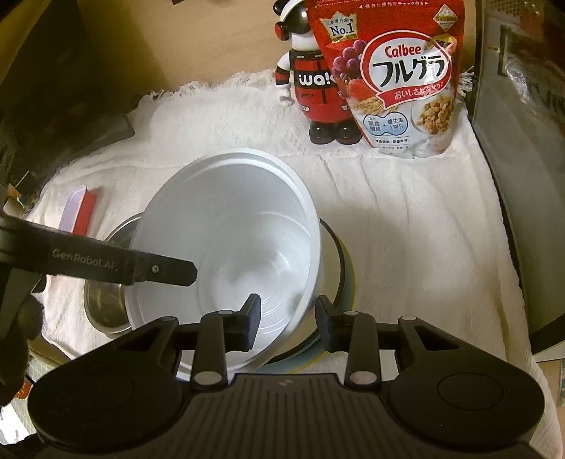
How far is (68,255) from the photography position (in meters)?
0.088

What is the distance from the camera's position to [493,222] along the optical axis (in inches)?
8.76

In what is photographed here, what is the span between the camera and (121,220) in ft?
1.426

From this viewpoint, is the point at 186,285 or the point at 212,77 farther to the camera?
the point at 212,77

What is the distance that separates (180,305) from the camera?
16.5 cm

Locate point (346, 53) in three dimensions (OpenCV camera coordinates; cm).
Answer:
(7.3, -21.9, 25.3)

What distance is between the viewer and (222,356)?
2.54 inches

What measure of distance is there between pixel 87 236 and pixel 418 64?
0.635m

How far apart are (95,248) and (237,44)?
46.7 cm

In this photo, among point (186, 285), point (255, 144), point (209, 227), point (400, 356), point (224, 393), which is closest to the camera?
point (224, 393)

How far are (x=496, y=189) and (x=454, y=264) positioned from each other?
110 millimetres

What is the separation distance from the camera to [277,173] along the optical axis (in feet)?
0.463

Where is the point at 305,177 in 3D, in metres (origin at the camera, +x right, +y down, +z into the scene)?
(0.029, -0.086, 0.372)

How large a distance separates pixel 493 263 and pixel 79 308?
60.7cm

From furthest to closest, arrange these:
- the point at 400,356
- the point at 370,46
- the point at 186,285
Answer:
the point at 370,46 > the point at 186,285 > the point at 400,356

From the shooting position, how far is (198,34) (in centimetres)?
37.8

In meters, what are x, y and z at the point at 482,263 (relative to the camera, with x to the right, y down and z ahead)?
(0.212, 0.029, 0.225)

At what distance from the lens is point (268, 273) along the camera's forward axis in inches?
6.93

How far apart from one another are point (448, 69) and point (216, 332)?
39.3 centimetres

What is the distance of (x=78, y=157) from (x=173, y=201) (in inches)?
27.05

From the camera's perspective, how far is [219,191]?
17.3cm

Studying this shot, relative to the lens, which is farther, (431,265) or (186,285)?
(431,265)

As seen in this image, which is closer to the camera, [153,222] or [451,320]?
[153,222]
